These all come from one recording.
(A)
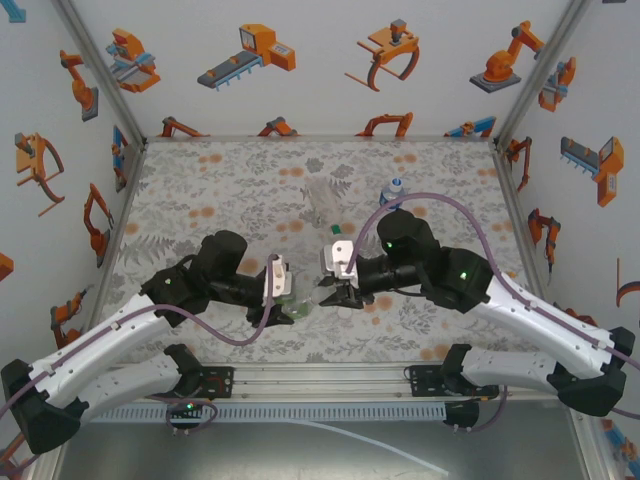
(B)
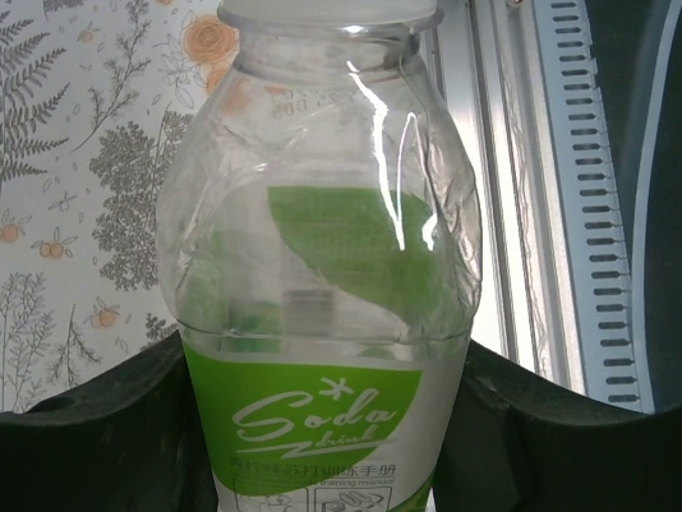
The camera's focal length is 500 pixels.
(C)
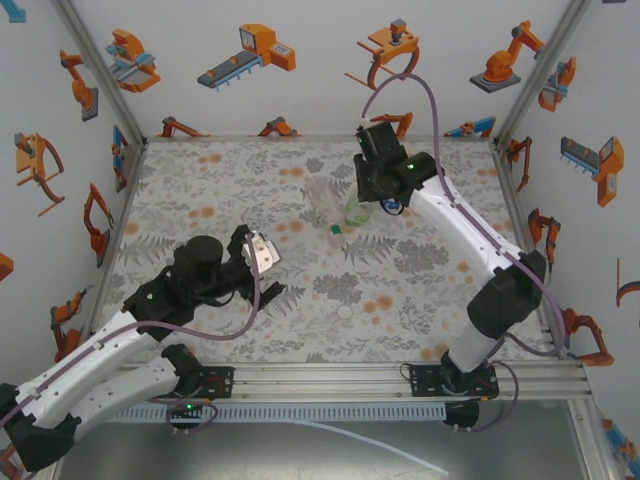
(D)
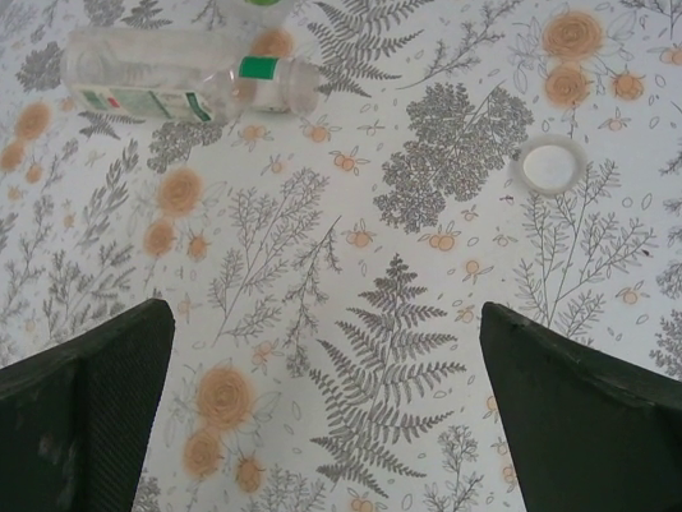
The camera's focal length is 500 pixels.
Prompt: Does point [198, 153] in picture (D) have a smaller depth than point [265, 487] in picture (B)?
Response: No

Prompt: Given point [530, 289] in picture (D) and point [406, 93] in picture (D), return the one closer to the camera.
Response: Point [530, 289] in picture (D)

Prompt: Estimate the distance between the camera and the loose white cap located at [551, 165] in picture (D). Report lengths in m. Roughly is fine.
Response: 0.35 m

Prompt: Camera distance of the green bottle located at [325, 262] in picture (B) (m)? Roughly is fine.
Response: 0.08 m

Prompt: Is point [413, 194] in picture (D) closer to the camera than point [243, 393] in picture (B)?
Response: No

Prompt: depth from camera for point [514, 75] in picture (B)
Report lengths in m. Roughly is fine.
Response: 0.36 m

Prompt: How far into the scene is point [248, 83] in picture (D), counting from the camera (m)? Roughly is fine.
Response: 0.38 m

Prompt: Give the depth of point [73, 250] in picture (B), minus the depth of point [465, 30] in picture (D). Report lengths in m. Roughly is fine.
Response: -0.05 m

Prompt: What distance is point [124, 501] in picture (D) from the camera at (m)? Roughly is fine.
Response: 0.12 m

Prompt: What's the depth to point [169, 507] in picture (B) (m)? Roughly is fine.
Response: 0.09 m

